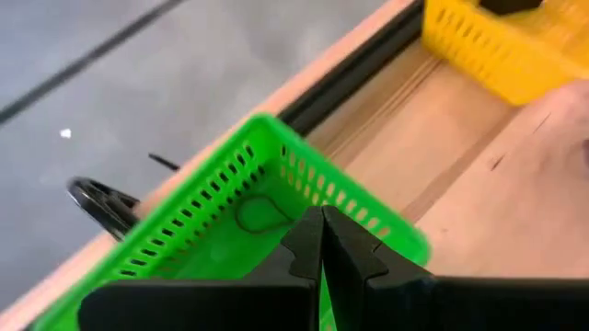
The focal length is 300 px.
Operator: How far is the spot at pixel [468, 139] away from the spot at pixel [429, 105] in cm?
Robot: 3.7 cm
Operator: distance camera the spot at pixel [79, 82]
Use cm.
Robot: 132.9 cm
Operator: Depth to the spot at pixel [468, 139], please. Use cm.
Robot: 21.1 cm
Operator: What depth does the camera see the spot at pixel [52, 88] at in cm?
Robot: 132.5 cm
Operator: Estimate the true distance between the spot at pixel [79, 82] and the spot at pixel [200, 198]. Use cm.
Robot: 153.9 cm
Operator: Pick the farther one: the spot at pixel [200, 198] or the spot at pixel [552, 205].
Robot: the spot at pixel [552, 205]
Operator: Where along the depth axis is the spot at pixel [414, 213], counting from the camera in cm?
Robot: 19.5 cm
